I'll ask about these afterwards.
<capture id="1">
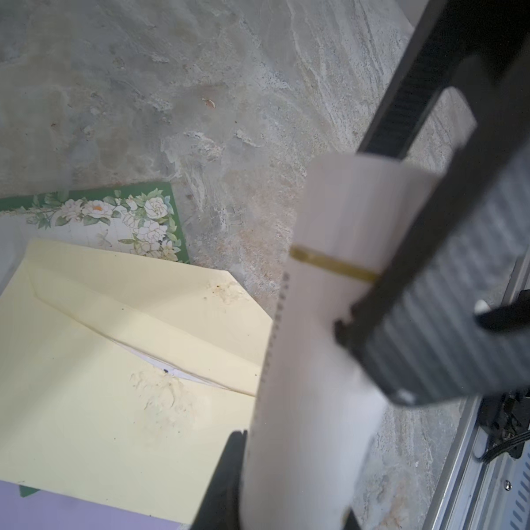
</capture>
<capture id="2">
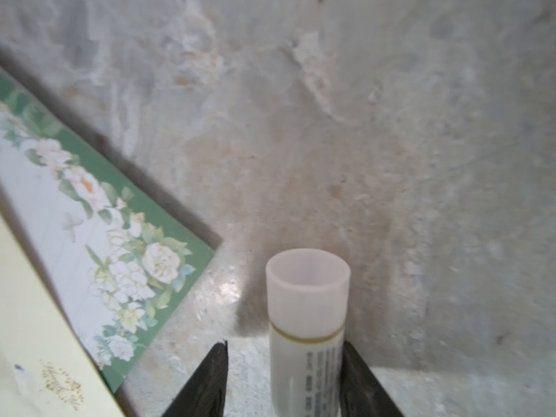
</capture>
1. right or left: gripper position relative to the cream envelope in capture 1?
Right
